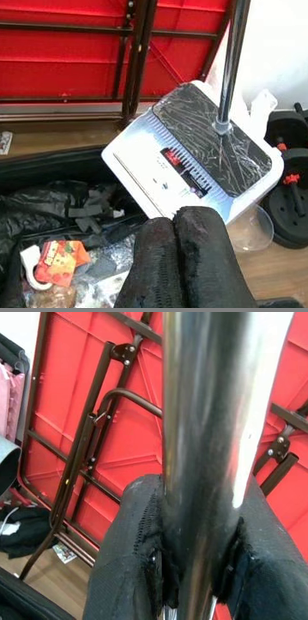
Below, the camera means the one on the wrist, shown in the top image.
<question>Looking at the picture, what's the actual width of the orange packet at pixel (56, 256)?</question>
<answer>7.8 centimeters</answer>
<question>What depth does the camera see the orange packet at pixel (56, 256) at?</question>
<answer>70.3 centimeters</answer>
